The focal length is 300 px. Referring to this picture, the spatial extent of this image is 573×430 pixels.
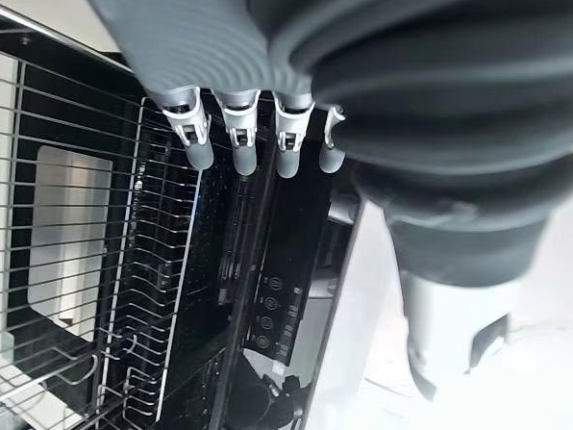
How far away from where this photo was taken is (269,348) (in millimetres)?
339

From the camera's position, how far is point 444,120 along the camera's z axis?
0.054m

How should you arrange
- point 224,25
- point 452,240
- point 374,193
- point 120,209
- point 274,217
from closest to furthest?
point 224,25
point 374,193
point 452,240
point 274,217
point 120,209

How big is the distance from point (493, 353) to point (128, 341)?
44.8cm

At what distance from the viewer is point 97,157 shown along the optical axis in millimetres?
417

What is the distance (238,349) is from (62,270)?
0.993 ft

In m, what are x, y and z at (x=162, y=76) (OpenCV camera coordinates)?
(-0.031, -0.035, 0.077)

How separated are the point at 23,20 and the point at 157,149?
193mm

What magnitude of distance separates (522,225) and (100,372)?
0.536 m

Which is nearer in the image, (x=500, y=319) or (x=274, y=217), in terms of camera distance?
(x=500, y=319)

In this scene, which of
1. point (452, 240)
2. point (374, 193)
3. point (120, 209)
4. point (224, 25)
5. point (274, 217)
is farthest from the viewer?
point (120, 209)

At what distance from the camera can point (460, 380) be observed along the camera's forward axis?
25.9 cm

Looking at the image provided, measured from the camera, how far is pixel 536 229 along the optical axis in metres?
0.099

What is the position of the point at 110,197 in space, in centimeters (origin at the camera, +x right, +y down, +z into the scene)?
(-24.3, -2.3, 41.7)

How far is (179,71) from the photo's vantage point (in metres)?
0.075

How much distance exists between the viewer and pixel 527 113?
0.048 m

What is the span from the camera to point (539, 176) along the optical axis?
0.064 metres

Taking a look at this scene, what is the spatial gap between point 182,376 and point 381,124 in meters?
0.452

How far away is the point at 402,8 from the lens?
45mm

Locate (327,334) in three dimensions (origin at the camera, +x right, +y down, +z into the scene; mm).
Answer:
(39, 114, 278)

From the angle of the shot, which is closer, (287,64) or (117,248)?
(287,64)

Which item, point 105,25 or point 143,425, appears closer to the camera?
point 105,25

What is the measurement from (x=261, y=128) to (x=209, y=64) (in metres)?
0.277
